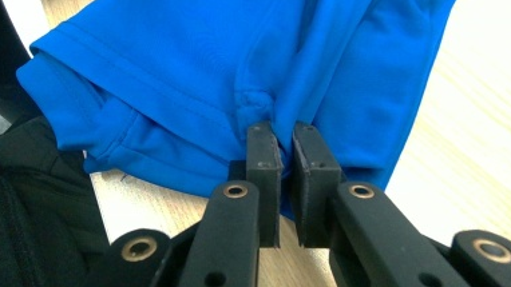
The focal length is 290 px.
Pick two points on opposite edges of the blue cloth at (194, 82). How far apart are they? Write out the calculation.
Actual span: about 14.9 cm
Edges: (20, 82), (426, 82)
Span in the image = 426 - 20 = 406 px
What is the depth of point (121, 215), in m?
0.117
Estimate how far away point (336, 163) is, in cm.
7.5
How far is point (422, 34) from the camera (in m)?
0.123
